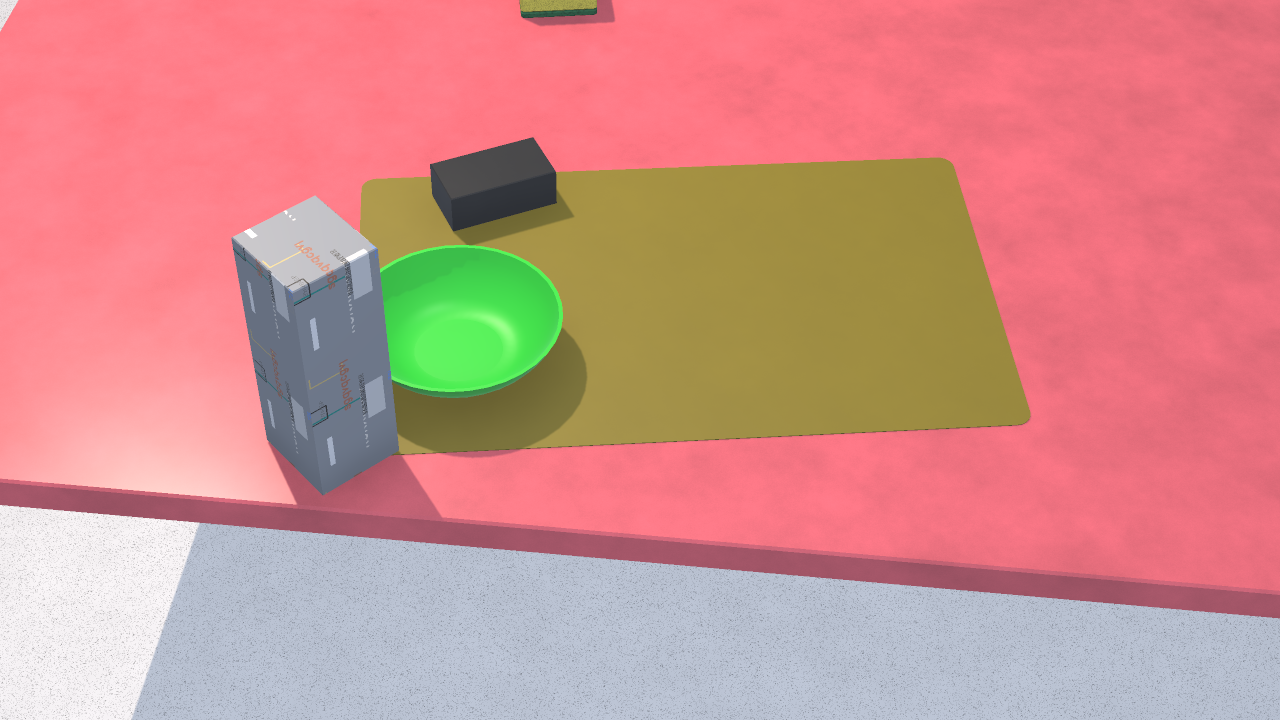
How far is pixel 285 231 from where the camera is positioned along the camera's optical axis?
125.6 cm

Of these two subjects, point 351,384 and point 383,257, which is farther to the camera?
point 383,257

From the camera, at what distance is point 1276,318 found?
59.08 inches

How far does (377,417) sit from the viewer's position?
134.5cm

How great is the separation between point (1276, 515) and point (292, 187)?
821 mm

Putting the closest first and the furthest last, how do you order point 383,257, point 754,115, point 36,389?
point 36,389 < point 383,257 < point 754,115

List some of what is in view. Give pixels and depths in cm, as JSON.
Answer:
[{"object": "bowl", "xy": [466, 319], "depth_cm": 147.8}]

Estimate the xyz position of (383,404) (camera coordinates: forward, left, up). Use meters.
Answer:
(1.341, 0.180, -0.031)

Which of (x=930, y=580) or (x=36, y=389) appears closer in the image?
(x=930, y=580)

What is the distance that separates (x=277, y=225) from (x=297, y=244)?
0.02m

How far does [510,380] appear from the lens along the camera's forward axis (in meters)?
1.38

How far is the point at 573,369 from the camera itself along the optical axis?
144.6 centimetres

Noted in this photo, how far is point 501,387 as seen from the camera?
139.1 centimetres

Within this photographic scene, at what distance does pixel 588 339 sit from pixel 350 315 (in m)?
0.26

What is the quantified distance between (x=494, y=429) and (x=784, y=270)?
28.5cm

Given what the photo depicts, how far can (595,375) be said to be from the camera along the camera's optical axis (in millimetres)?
1442

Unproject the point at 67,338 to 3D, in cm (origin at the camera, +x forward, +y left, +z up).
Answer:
(146.2, 43.9, 1.6)

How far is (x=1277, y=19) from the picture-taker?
179.3 cm
